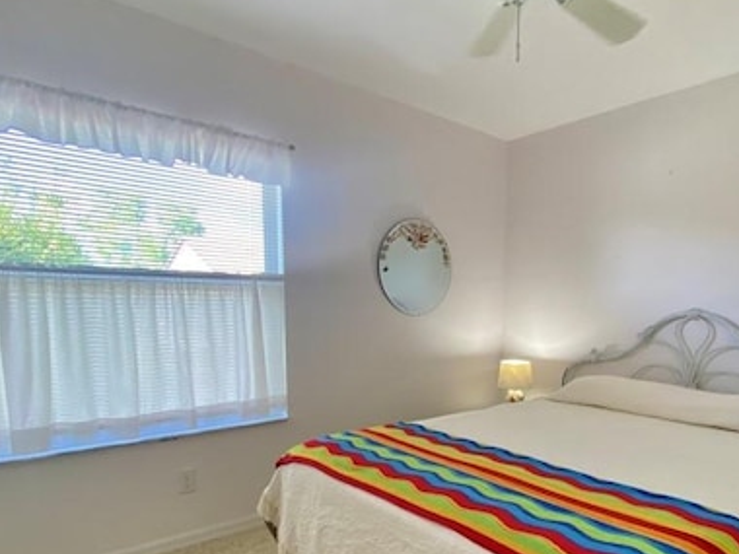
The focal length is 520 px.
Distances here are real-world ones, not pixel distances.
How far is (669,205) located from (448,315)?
5.43 ft

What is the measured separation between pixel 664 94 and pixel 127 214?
10.2 ft

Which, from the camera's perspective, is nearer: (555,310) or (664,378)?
(664,378)

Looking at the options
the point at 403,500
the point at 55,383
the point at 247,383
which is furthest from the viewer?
the point at 247,383

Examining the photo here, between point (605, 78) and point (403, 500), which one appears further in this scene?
point (605, 78)

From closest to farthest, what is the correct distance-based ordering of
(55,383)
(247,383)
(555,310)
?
(55,383), (247,383), (555,310)

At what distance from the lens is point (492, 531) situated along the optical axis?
1.31 m

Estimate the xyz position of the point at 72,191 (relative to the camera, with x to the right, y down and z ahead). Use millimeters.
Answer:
(-1276, -346, 2631)

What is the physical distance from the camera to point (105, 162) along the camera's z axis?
8.90 ft

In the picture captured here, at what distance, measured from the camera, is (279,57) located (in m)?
3.18

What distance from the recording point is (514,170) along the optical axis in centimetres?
419

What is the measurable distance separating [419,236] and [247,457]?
1.81m

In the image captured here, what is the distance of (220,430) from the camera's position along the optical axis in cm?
291

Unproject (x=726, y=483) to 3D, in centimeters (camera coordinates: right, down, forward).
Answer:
(122, 70, 154)

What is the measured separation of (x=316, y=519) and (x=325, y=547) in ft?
0.34

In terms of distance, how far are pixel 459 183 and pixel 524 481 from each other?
2682 mm

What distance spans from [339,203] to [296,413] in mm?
1301

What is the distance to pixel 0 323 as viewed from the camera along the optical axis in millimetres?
2421

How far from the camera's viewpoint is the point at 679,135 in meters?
3.10

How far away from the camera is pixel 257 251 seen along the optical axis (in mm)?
3109

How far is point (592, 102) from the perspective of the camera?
11.1 ft

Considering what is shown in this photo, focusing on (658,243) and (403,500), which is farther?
(658,243)

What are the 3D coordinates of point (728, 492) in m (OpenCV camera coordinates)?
(1.16, 0.69, 1.45)
